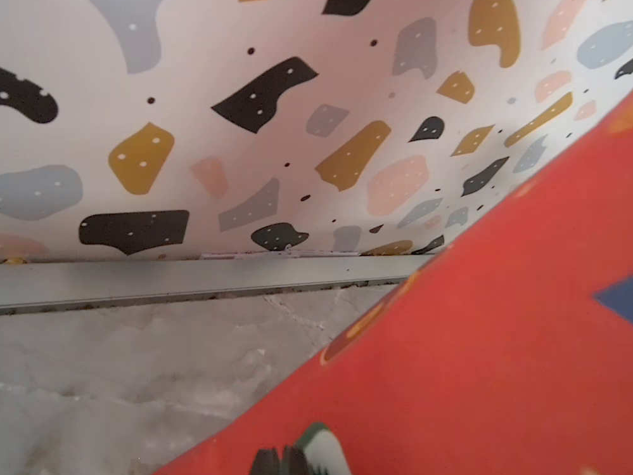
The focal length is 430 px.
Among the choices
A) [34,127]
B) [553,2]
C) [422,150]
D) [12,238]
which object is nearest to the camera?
[34,127]

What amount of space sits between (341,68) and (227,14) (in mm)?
68

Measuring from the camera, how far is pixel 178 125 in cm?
19.1

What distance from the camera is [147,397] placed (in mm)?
178

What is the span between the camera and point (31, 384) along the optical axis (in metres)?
0.15

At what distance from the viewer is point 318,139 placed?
9.67 inches

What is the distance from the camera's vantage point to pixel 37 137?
16.2 centimetres

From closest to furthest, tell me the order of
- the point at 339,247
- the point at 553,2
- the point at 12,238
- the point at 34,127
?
1. the point at 34,127
2. the point at 12,238
3. the point at 553,2
4. the point at 339,247

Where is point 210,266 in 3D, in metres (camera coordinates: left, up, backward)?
(0.064, -0.016, -0.247)

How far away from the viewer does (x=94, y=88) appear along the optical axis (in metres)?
0.16

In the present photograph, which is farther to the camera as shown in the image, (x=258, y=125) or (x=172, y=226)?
(x=172, y=226)

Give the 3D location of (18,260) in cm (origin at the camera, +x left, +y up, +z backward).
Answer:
(13.5, -1.0, -18.2)

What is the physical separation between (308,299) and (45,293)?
14.6 cm

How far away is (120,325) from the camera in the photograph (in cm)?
18.8

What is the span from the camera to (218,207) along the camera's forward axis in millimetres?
255

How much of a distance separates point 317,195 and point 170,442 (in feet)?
0.56

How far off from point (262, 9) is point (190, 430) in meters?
0.17

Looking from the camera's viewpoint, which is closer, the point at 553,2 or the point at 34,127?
the point at 34,127

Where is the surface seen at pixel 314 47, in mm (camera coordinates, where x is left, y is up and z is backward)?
(2, 79, -190)

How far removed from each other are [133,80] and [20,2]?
1.73 inches

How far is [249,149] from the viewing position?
0.740 feet

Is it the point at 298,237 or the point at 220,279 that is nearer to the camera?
the point at 220,279

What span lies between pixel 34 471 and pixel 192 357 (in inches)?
2.91
